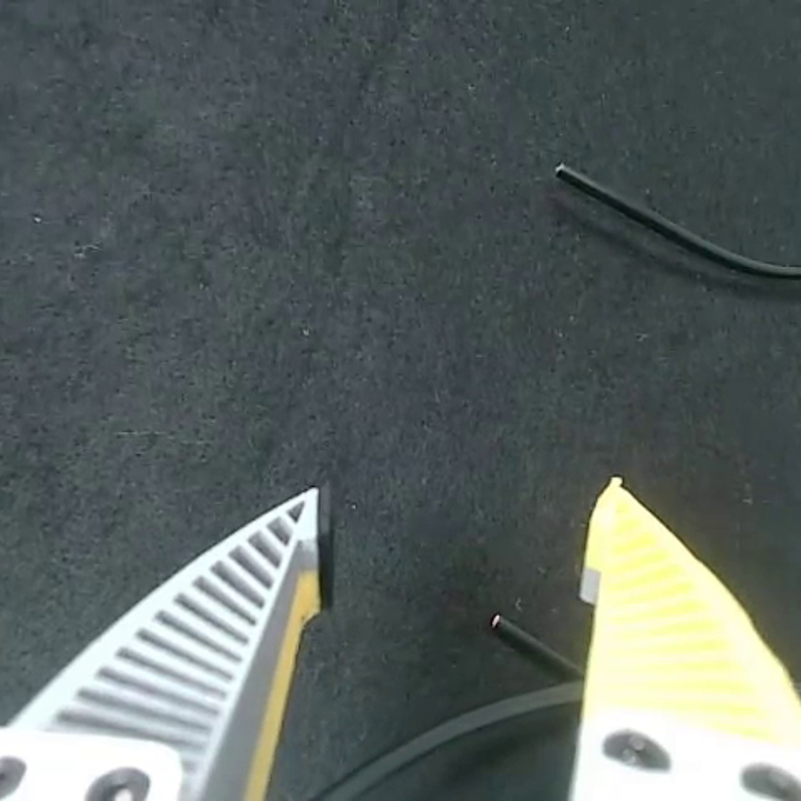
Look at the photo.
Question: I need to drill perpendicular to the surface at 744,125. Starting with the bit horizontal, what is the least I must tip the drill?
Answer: approx. 90 deg

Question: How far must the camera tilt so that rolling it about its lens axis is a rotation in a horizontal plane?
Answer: approx. 20 deg

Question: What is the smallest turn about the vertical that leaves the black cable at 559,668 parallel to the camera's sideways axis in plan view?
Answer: approx. 32 deg

